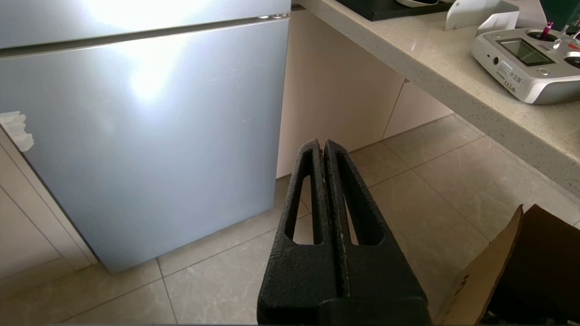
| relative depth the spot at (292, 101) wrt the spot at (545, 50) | 571 millimetres |
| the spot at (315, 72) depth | 1016 millimetres |
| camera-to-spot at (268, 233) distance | 1223 millimetres |
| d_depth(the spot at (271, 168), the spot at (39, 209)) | 250 millimetres |
